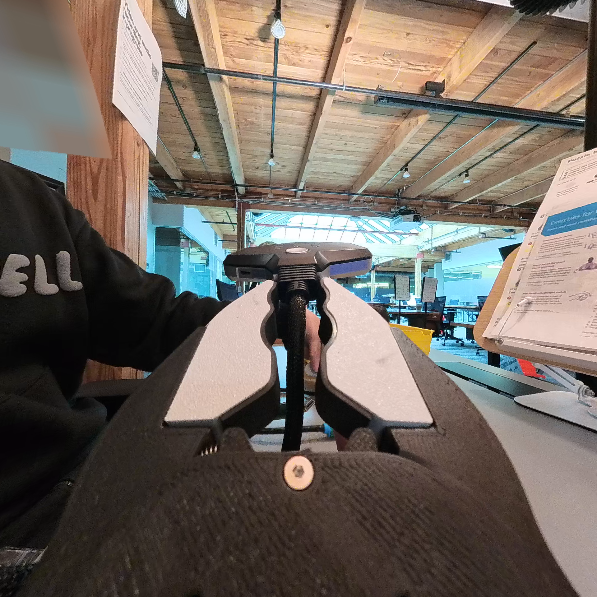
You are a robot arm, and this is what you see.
Query: I'd like the distance from the camera to the surface at 207,403. Use m.
Result: ~0.07 meters
Query: Depth estimate for the surface at 44,414, please. Use m.
Result: ~0.26 meters
Query: i need the depth for the surface at 475,100
Use m.
Result: ~3.13 meters
Query: From the camera, how far is the surface at 209,95 (m)?
Result: ~3.17 meters
Query: What's the depth of the surface at 574,127 in this frame (m)?
Result: ~2.93 meters
